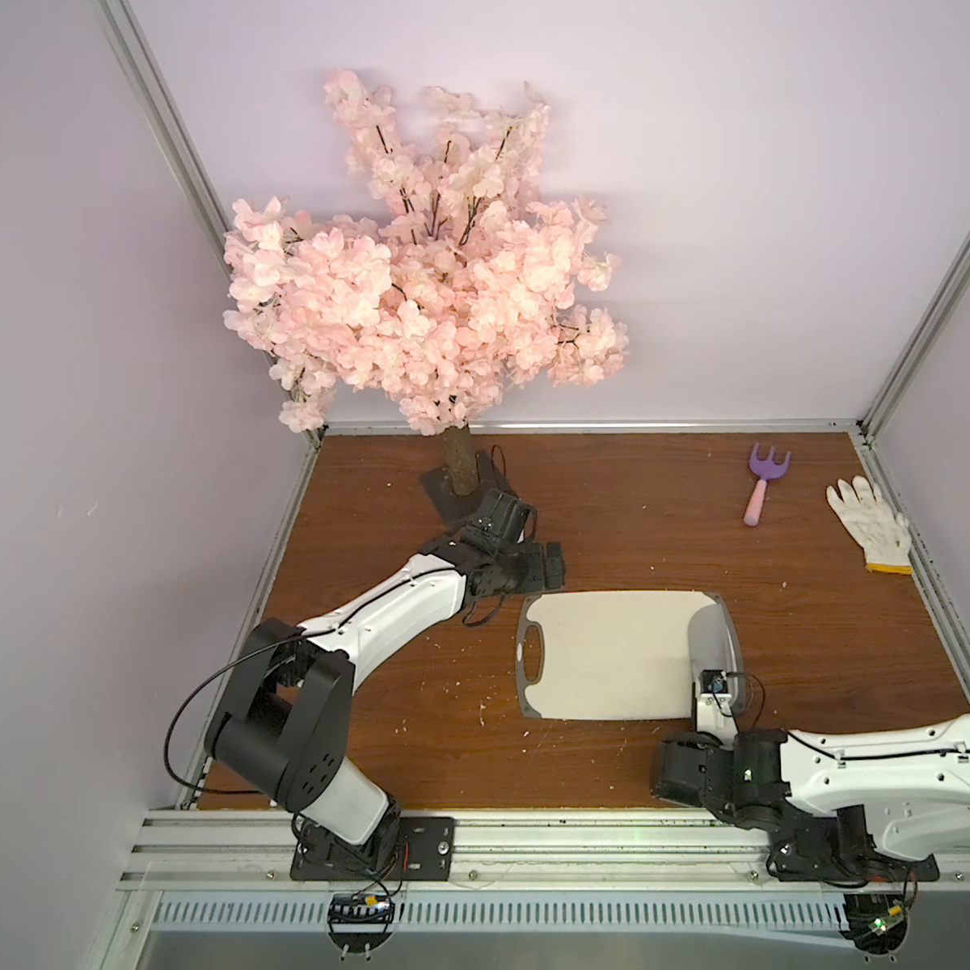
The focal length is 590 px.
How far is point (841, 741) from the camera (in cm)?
53.3
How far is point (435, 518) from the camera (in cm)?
110.5
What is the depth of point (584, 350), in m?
0.835
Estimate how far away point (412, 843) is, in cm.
75.7
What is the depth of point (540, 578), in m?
0.805
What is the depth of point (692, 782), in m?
0.613
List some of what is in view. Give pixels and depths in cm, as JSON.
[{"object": "white grey-rimmed cutting board", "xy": [613, 656], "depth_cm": 91.8}, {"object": "white work glove", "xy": [883, 536], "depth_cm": 105.3}, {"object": "purple pink garden fork", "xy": [769, 468], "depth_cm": 115.1}, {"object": "pink artificial blossom tree", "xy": [432, 297], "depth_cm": 73.6}, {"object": "dark metal tree base plate", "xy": [456, 508], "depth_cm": 110.6}, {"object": "aluminium front rail frame", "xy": [596, 853], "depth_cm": 76.3}]
